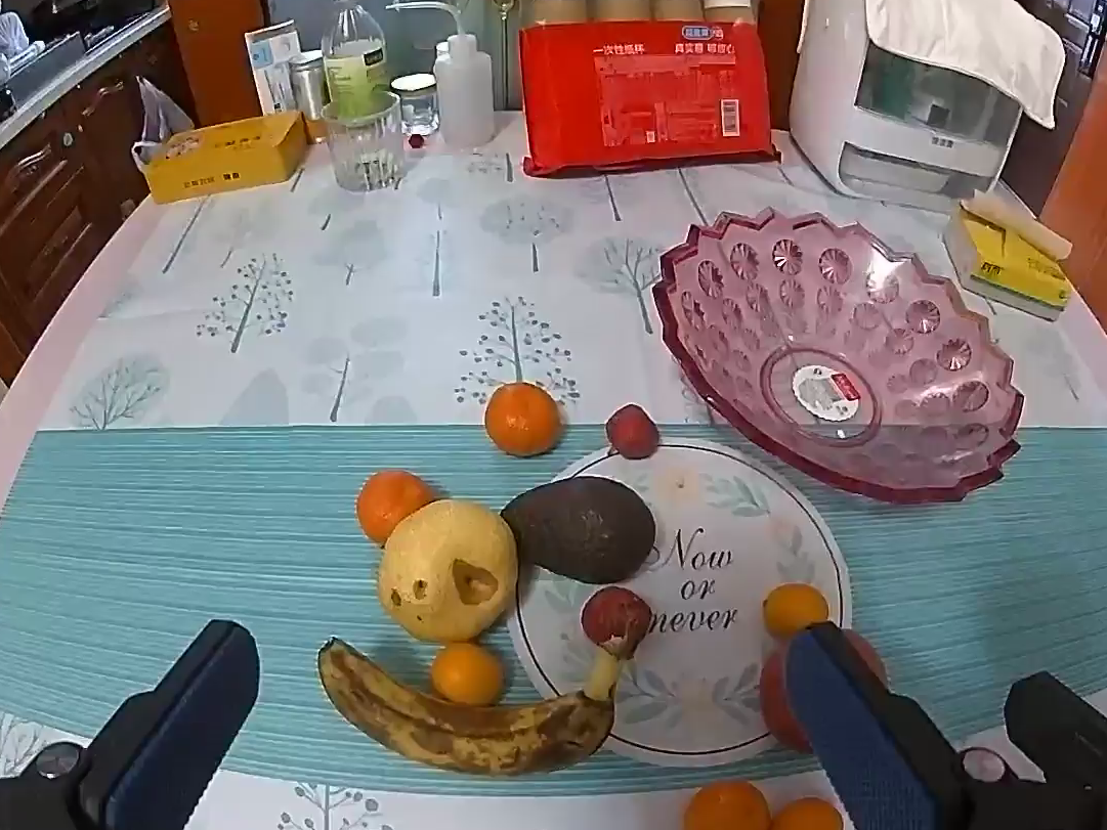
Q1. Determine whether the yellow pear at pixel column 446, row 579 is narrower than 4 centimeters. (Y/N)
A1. N.

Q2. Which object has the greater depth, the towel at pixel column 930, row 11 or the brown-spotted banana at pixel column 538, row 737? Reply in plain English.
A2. Measured from the camera, the farther of the towel at pixel column 930, row 11 and the brown-spotted banana at pixel column 538, row 737 is the towel.

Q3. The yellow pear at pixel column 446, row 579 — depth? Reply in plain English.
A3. The yellow pear at pixel column 446, row 579 has a depth from the camera of 28.6 centimeters.

